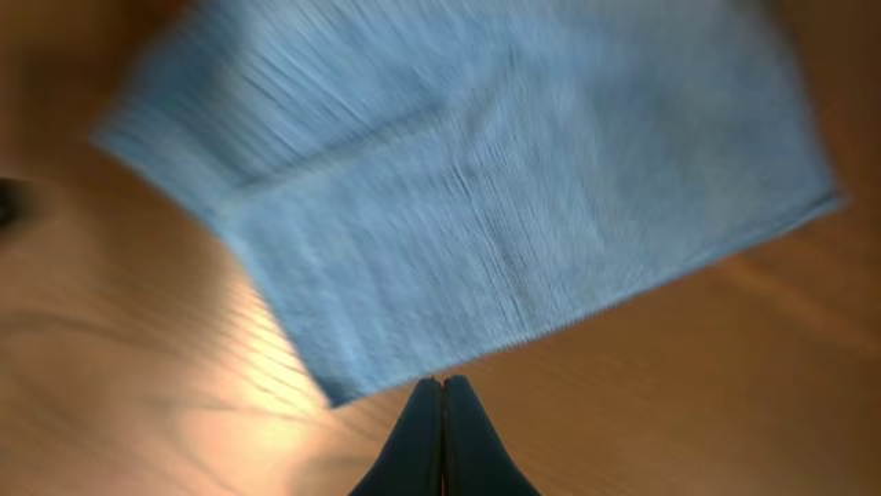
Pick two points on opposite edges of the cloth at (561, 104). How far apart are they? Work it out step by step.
Real size: about 34.1 cm
Opposite edges: (207, 223), (775, 34)
Apparent size = sqrt((775 - 207)^2 + (223 - 34)^2) = 599 px
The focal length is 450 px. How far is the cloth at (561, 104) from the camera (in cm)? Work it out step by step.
Distance = focal length * real size / apparent size = 450 * 34.1 / 599 = 25.6 cm
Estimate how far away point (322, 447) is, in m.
0.285
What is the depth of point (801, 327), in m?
0.265
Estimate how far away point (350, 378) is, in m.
0.278
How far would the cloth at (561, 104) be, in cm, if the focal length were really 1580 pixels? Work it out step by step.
Distance = focal length * real size / apparent size = 1580 * 34.1 / 599 = 89.9 cm
